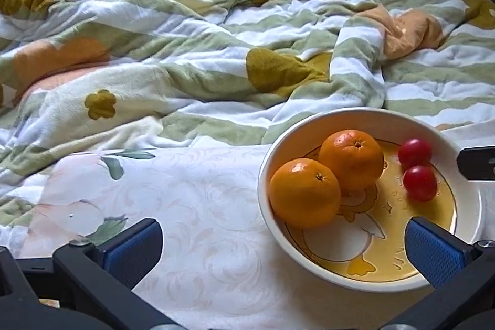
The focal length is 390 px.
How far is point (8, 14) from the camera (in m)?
0.823
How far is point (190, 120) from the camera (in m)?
0.695
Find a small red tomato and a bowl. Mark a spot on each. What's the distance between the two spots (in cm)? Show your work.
Small red tomato: at (418, 179), depth: about 32.8 cm
Bowl: at (360, 251), depth: about 30.2 cm
Offset in the image plane: about 7.8 cm
Depth offset = 32.8 - 30.2 = 2.6 cm
Total distance = sqrt(offset in the image plane^2 + depth offset^2) = sqrt(7.8^2 + 2.6^2) = 8.2 cm
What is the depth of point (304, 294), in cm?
28.1
